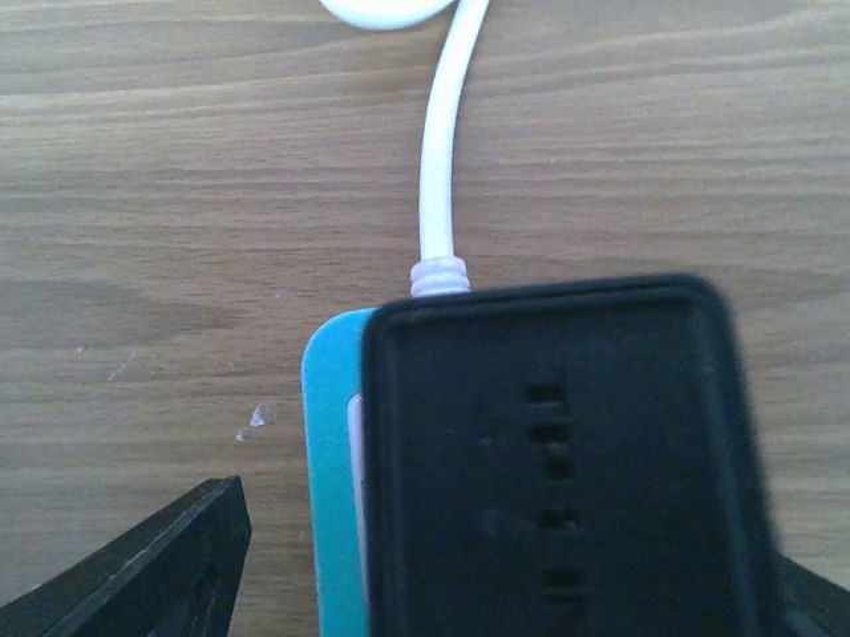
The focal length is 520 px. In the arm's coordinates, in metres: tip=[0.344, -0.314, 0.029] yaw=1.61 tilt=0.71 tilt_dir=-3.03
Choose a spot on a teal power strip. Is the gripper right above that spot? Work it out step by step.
Teal power strip: pixel (332, 357)
Spot straight below the gripper: (427, 510)
Offset right in the picture ≈ -0.014 m
Offset up in the picture ≈ 0.026 m
Picture right, in the arm's axes = (cos(yaw), sin(yaw)) = (cos(1.61), sin(1.61)) = (-0.039, 0.999)
Picture up, in the arm's axes = (-sin(yaw), cos(yaw)) = (-0.999, -0.039)
Move = offset right * picture right + offset up * picture up = -0.014 * (-0.039, 0.999) + 0.026 * (-0.999, -0.039) = (-0.025, -0.015) m
New position = tip + move = (0.344, -0.314) + (-0.025, -0.015) = (0.319, -0.329) m
Length of the move = sqrt((-0.025)^2 + (-0.015)^2) = 0.029 m
Lined up (within 0.02 m)? 0.029 >= 0.02, so no
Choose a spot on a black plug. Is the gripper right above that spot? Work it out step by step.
Black plug: pixel (565, 477)
Spot straight below the gripper: (427, 510)
Offset right in the picture ≈ 0.013 m
Offset up in the picture ≈ 0.008 m
Picture right, in the arm's axes = (cos(yaw), sin(yaw)) = (cos(1.61), sin(1.61)) = (-0.039, 0.999)
Picture up, in the arm's axes = (-sin(yaw), cos(yaw)) = (-0.999, -0.039)
Move = offset right * picture right + offset up * picture up = 0.013 * (-0.039, 0.999) + 0.008 * (-0.999, -0.039) = (-0.008, 0.013) m
New position = tip + move = (0.344, -0.314) + (-0.008, 0.013) = (0.336, -0.301) m
Length of the move = sqrt((-0.008)^2 + 0.013^2) = 0.015 m
Lined up (within 0.02 m)? 0.015 < 0.02, so yes
